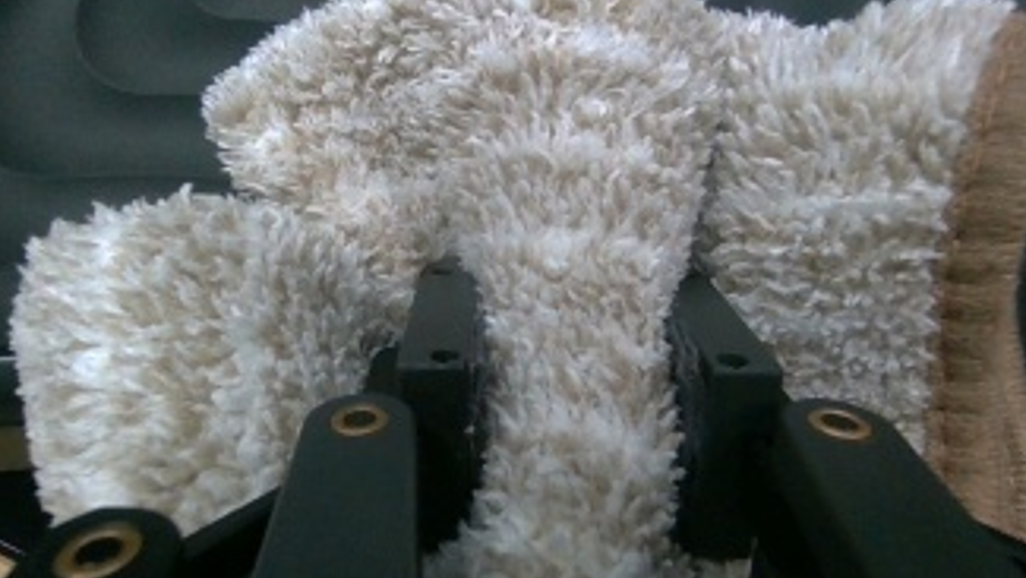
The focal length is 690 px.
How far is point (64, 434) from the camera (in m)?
0.092
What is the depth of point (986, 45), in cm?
9.9
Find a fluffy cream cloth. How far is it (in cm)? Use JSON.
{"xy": [516, 112], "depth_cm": 10.4}
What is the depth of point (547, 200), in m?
0.096
